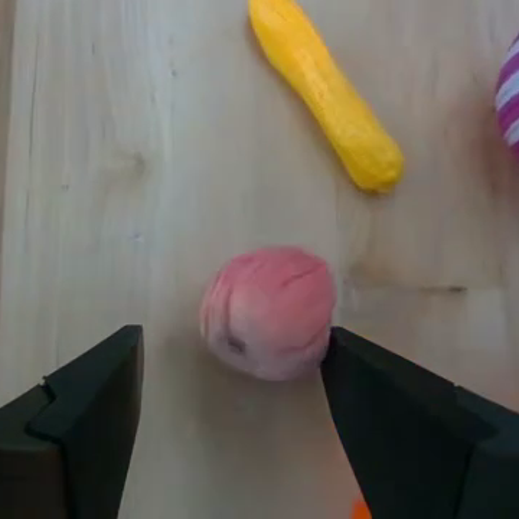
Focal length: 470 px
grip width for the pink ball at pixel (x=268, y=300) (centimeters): 2.7
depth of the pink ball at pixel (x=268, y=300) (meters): 0.095
